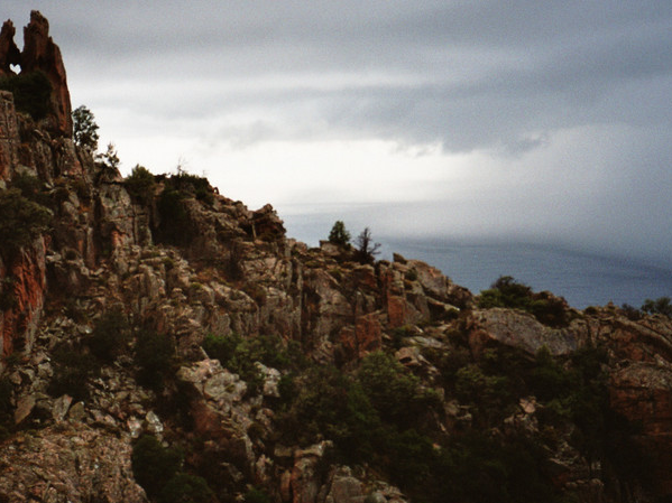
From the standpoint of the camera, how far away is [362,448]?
124 ft

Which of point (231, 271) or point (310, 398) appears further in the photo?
point (231, 271)

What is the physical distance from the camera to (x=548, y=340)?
51.9m

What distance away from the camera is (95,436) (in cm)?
2876

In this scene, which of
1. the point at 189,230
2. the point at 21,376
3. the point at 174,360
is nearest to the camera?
the point at 21,376

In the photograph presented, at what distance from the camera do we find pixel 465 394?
4648 cm

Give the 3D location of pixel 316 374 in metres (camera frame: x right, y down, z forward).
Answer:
(-1.86, 10.21, 41.54)

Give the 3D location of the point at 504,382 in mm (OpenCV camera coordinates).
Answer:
(14492, 11503, 46675)

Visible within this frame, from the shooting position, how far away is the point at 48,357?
31.2 metres

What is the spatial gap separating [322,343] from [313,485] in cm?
1820

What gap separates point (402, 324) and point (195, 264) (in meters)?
22.6

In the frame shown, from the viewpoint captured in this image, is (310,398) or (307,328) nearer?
(310,398)

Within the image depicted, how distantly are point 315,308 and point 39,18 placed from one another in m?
41.0

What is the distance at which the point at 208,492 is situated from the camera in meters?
30.6

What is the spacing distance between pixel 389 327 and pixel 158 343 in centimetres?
2568

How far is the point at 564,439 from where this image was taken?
144ft

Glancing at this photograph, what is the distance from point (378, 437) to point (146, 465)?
17811 mm

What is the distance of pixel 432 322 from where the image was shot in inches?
2244

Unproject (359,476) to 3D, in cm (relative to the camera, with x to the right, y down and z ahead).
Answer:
(138, 1597, 3639)

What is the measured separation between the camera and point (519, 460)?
40796 mm

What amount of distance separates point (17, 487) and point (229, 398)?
15.2 m

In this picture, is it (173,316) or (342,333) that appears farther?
(342,333)

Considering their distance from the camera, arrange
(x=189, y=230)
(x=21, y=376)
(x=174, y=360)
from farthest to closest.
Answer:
(x=189, y=230), (x=174, y=360), (x=21, y=376)
